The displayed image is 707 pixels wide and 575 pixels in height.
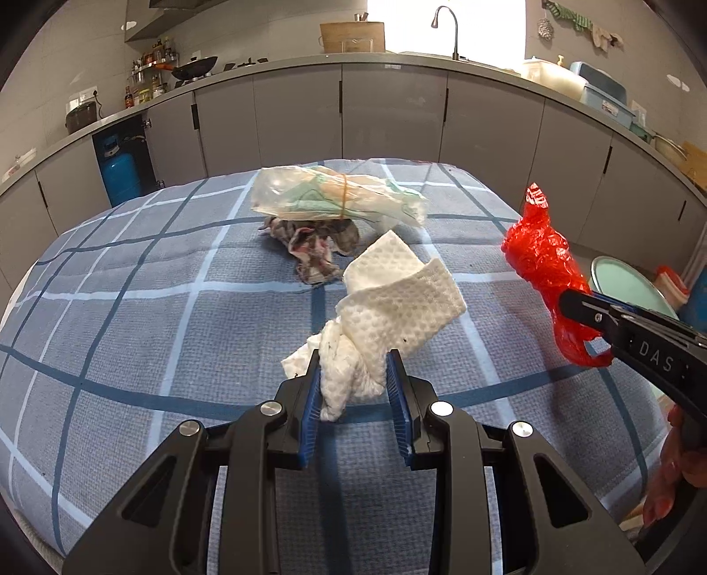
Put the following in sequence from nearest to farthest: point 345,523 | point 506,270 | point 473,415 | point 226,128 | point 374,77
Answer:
point 345,523 < point 473,415 < point 506,270 < point 374,77 < point 226,128

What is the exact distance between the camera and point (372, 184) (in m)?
0.224

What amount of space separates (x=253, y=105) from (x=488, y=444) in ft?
4.640

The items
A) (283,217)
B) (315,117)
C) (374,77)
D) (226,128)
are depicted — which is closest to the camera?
(283,217)

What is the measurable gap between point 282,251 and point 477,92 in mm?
1078

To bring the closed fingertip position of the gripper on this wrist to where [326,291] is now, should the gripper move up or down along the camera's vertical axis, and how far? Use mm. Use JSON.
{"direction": "up", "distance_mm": 34}

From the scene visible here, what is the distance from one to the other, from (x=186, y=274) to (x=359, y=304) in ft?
0.617

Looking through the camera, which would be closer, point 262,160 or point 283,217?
point 283,217

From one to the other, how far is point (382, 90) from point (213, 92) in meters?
0.846

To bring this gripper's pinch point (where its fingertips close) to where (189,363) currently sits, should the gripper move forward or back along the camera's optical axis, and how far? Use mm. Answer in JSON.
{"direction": "forward", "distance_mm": 23}

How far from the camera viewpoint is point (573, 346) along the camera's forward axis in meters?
0.135

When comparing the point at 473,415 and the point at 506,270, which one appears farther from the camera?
the point at 506,270

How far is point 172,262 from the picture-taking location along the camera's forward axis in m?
0.234

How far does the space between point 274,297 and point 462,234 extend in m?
0.201

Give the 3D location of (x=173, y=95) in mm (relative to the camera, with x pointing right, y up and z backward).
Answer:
(-1008, 1091, -968)

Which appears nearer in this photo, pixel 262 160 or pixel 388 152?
pixel 388 152

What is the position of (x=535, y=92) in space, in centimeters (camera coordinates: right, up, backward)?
(73.1, 79.7, -68.8)

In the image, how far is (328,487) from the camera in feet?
0.350

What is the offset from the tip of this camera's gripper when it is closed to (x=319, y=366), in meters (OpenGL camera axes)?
(-0.013, 0.005, 0.028)

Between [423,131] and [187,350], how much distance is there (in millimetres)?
1143

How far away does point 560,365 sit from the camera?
5.96 inches

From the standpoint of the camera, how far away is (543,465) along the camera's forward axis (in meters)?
0.049

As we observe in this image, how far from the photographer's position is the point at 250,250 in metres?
0.242

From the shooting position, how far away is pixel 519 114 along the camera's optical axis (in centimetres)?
78.8

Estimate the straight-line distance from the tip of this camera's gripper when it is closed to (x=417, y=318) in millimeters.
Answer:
39

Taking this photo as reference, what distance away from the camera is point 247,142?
1.148 metres

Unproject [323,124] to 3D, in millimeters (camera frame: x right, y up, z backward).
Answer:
(-133, 727, -1035)
